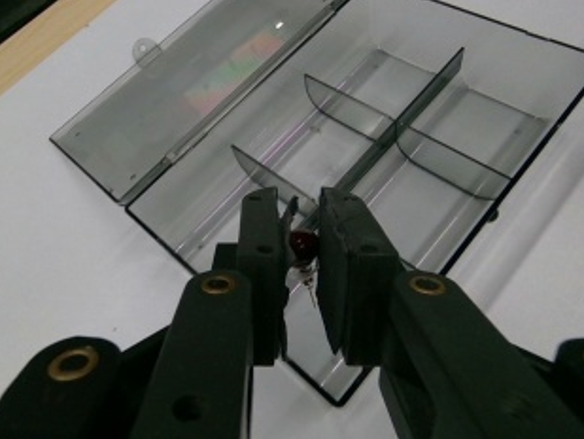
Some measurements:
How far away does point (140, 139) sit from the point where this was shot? roughly 25.9 centimeters
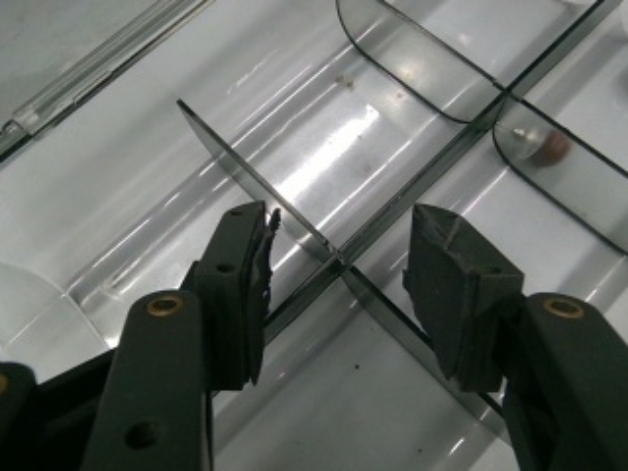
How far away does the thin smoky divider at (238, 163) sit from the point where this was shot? roughly 11.8 centimeters
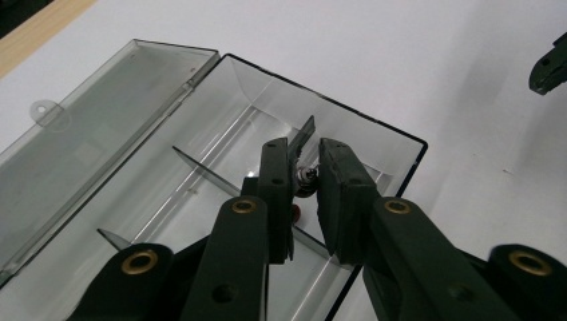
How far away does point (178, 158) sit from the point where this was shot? roughly 18.7 centimeters
